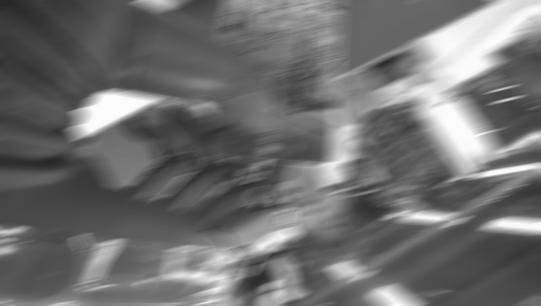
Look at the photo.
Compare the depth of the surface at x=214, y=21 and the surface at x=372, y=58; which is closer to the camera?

surface at x=372, y=58

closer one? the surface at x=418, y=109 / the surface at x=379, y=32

surface at x=379, y=32

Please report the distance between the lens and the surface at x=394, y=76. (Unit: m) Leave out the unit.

2.72

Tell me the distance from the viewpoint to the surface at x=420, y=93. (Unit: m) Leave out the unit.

2.80

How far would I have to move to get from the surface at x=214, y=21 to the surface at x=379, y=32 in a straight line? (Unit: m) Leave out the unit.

0.21

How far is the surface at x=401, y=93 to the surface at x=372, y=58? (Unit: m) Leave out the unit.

2.67

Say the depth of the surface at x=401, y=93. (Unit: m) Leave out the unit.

2.68

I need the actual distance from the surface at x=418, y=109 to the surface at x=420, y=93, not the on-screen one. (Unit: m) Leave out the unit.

0.16

